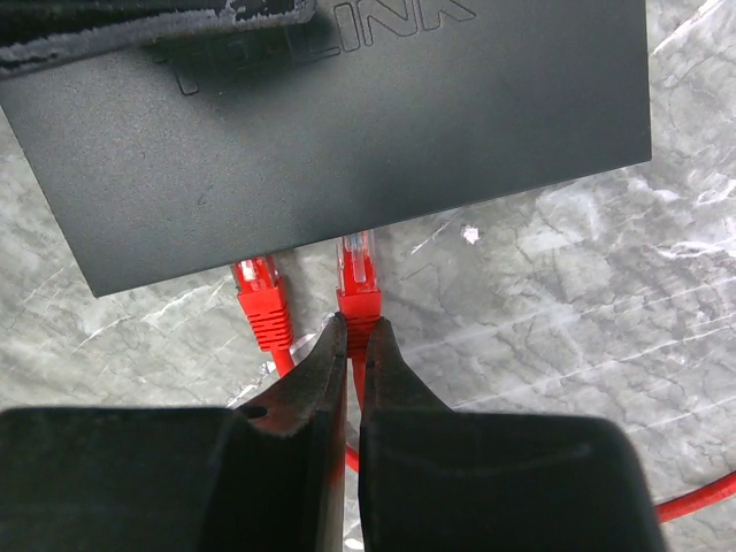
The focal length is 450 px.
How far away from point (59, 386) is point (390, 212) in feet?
0.460

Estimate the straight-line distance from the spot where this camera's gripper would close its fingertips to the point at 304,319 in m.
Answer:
0.022

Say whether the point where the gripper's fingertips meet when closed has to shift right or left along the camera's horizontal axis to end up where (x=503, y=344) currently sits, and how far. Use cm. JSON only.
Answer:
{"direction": "right", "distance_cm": 5.1}

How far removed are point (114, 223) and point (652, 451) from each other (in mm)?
211

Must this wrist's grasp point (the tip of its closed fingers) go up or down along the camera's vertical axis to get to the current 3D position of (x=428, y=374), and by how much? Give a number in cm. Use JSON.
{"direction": "down", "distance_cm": 1.9}

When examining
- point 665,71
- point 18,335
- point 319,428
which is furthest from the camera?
point 18,335

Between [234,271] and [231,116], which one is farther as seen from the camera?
[234,271]

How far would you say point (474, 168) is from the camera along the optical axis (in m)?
0.118

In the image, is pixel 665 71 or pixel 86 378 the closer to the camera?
pixel 665 71

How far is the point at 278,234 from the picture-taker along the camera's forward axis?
0.123m

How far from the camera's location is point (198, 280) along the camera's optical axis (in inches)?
6.01

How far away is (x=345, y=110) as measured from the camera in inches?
4.42

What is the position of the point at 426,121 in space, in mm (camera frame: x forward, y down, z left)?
(113, -38, -12)

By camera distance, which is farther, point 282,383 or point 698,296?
point 698,296

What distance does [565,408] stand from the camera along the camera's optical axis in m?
0.174

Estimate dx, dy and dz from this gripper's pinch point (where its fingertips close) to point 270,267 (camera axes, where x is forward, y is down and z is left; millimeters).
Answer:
(-10, -20, 27)

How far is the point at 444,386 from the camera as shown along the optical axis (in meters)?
0.169

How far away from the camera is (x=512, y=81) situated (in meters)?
0.111

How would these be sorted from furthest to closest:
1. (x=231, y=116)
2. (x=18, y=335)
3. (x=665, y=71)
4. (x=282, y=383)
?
1. (x=18, y=335)
2. (x=665, y=71)
3. (x=231, y=116)
4. (x=282, y=383)

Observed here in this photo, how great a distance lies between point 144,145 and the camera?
0.374ft

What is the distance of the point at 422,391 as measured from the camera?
8.6cm

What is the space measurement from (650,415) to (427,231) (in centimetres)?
11.8

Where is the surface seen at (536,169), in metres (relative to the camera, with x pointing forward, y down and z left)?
(0.119, -0.027, -0.042)

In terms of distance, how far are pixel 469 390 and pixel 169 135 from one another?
0.131 meters

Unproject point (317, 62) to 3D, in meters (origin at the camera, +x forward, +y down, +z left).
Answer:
(0.108, -0.051, 0.014)

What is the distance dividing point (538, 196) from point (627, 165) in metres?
0.031

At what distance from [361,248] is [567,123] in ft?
0.216
